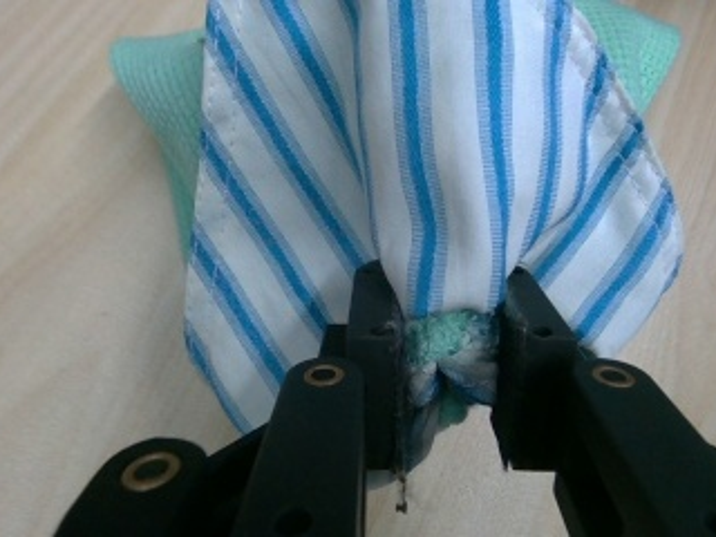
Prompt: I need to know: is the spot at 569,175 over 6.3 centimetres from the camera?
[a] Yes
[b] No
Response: a

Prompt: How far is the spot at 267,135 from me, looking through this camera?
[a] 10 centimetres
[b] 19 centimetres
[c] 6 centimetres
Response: a

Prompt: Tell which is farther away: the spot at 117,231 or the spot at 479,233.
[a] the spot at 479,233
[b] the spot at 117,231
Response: b

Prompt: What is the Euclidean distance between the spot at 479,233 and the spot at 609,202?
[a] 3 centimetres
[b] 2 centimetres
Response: a

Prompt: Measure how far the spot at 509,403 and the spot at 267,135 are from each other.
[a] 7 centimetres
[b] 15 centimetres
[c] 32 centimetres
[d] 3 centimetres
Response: a

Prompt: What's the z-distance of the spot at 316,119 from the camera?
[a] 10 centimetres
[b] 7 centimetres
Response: a

